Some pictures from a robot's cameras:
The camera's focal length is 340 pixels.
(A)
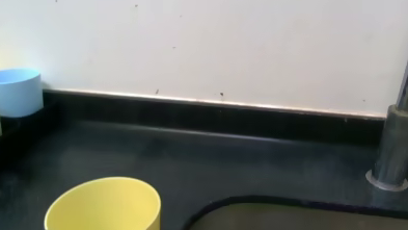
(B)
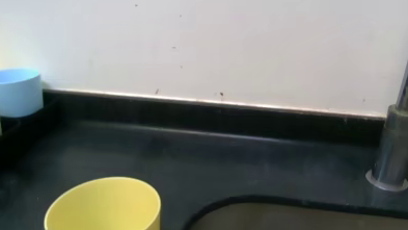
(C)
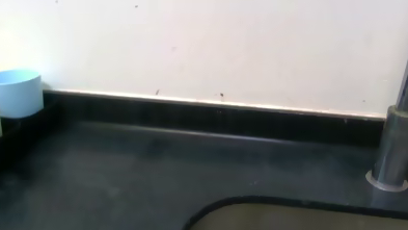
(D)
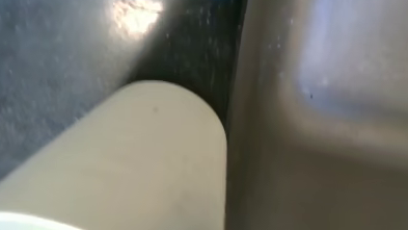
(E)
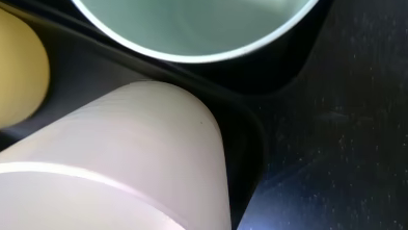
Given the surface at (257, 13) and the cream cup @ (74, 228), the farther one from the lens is the surface at (257, 13).
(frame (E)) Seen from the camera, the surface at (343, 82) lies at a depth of 15.4 cm.
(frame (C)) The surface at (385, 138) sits 36.7 cm from the camera.
